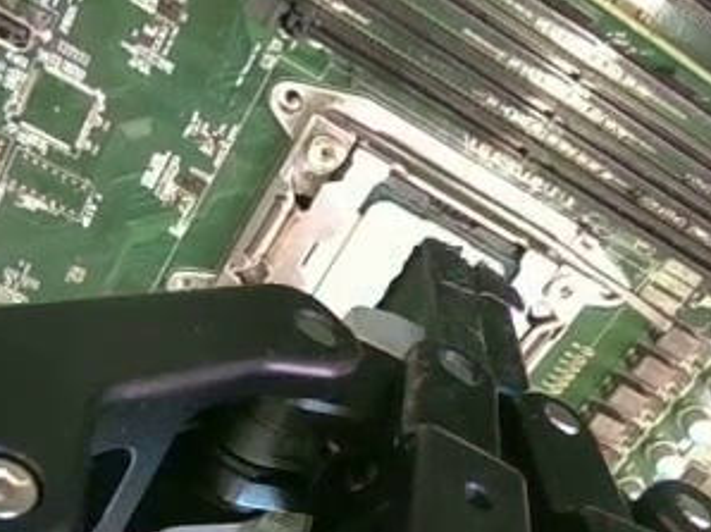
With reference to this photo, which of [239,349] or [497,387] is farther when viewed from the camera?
[497,387]

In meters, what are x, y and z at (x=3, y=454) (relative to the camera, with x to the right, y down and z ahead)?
(-0.027, 0.014, 0.072)

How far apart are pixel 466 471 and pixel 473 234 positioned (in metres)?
0.142

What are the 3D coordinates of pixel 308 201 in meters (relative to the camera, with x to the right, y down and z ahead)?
(-0.011, -0.015, 0.230)

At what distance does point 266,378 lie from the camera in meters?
0.100

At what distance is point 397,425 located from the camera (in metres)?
0.107

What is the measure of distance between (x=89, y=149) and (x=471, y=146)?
0.090 metres

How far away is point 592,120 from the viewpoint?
0.222m

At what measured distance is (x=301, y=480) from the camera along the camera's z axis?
0.356 feet

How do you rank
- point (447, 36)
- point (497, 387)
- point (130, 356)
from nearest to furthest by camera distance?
point (130, 356) < point (497, 387) < point (447, 36)

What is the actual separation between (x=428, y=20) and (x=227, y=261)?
0.075m

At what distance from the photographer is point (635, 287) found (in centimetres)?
24.2

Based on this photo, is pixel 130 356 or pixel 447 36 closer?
pixel 130 356

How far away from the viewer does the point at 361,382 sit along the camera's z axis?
113 mm

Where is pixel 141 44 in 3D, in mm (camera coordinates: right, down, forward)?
(-48, -49, 220)

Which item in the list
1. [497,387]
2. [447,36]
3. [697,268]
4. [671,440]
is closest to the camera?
[497,387]

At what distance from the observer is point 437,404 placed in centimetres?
11.3

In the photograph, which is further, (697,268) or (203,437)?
(697,268)

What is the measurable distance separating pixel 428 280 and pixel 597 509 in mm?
58

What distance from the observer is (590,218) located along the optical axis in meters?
0.233

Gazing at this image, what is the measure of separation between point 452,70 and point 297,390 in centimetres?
13.1

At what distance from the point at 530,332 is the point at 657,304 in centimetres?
3.4

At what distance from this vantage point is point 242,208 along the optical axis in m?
0.235
